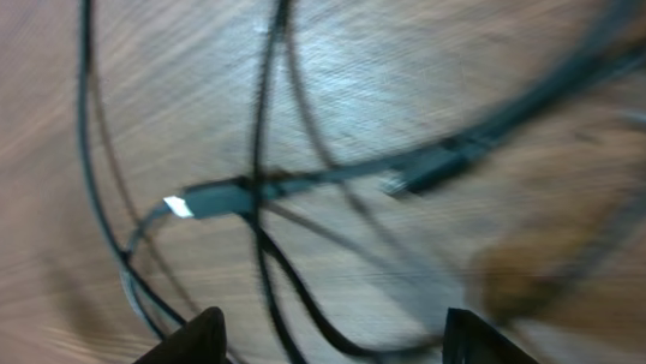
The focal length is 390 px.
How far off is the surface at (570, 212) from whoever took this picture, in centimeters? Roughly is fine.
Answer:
8
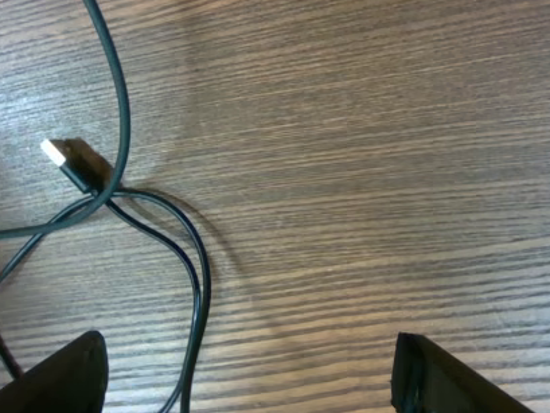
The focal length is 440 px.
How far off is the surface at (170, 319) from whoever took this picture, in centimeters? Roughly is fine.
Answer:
21
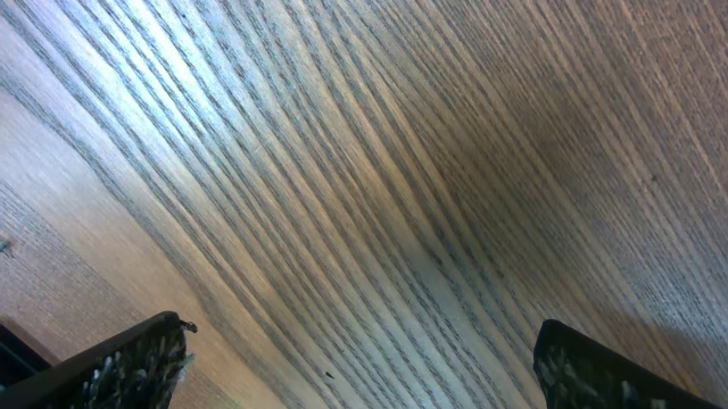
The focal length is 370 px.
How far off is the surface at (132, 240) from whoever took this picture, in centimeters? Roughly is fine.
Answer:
15
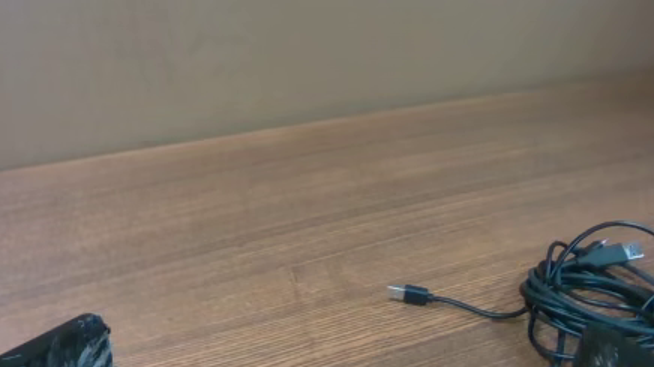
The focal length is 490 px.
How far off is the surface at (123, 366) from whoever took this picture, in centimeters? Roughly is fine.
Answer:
31
